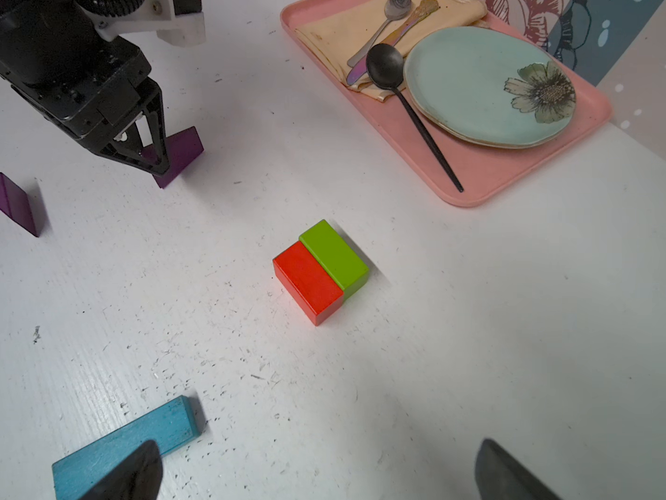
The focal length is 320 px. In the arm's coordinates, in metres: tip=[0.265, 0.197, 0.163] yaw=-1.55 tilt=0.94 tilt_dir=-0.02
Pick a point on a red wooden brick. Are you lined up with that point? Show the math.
Red wooden brick: at (310, 286)
Spot straight below the gripper: (308, 453)
Gap right in the image: about -0.003 m
Gap up in the image: about 0.111 m
Image right, in the arm's axes = (cos(yaw), sin(yaw)) = (cos(-1.55), sin(-1.55)) = (0.021, -1.000)
Image up, in the arm's axes = (-sin(yaw), cos(yaw)) = (1.000, 0.021)
Move = gap right * image right + gap up * image up = -0.003 * (0.021, -1.000) + 0.111 * (1.000, 0.021) = (0.111, 0.005) m
New position = tip + move = (0.265, 0.197) + (0.111, 0.005) = (0.376, 0.202) m
Length of the move = sqrt(0.111^2 + 0.005^2) = 0.111 m
Lined up (within 0.02 m)? 0.111 >= 0.02, so no
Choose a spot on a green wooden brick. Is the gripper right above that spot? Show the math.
Green wooden brick: at (348, 270)
Spot straight below the gripper: (308, 453)
Gap right in the image: about 0.029 m
Gap up in the image: about 0.124 m
Image right, in the arm's axes = (cos(yaw), sin(yaw)) = (cos(-1.55), sin(-1.55)) = (0.021, -1.000)
Image up, in the arm's axes = (-sin(yaw), cos(yaw)) = (1.000, 0.021)
Move = gap right * image right + gap up * image up = 0.029 * (0.021, -1.000) + 0.124 * (1.000, 0.021) = (0.125, -0.026) m
New position = tip + move = (0.265, 0.197) + (0.125, -0.026) = (0.390, 0.171) m
Length of the move = sqrt(0.125^2 + (-0.026)^2) = 0.128 m
Lined up (within 0.02 m)? 0.128 >= 0.02, so no
